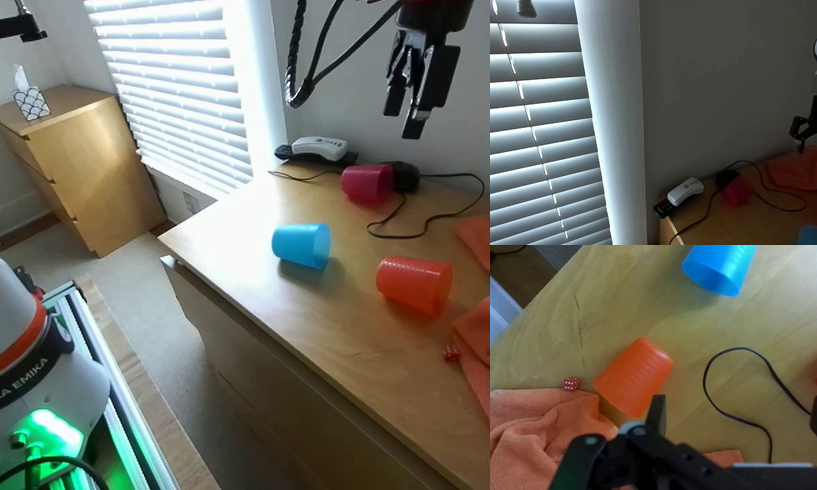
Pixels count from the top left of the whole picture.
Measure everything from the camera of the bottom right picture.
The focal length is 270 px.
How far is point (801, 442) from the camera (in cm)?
39.2
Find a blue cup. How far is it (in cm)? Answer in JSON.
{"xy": [724, 268], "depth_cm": 28.8}
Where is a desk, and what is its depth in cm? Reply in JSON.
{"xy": [788, 317], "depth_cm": 36.6}
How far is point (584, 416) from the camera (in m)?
0.351
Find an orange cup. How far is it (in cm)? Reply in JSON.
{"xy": [635, 377], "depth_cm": 31.8}
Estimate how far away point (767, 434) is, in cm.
39.1
